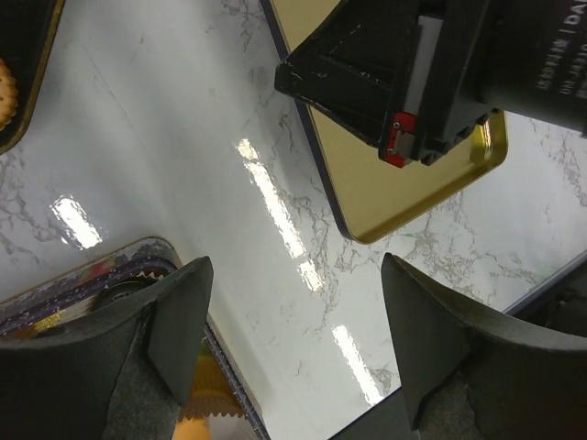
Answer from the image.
Laterally, the scalloped orange cookie @ (x=9, y=92) lies away from the gripper tips by 136 mm to the left.
The fingertips would draw even with the scalloped orange cookie @ (x=9, y=92) after a forward move of 75 mm.
The sideways correction needed to align the end effector with the gold tray @ (x=373, y=196) is 57 mm to the right.
Projected onto the approach axis, the distance from the fingertips to the gold tray @ (x=373, y=196) comes to 102 mm.
In the pointing direction, the distance still to close between the jaws and the dark tray @ (x=29, y=22) is 106 mm.
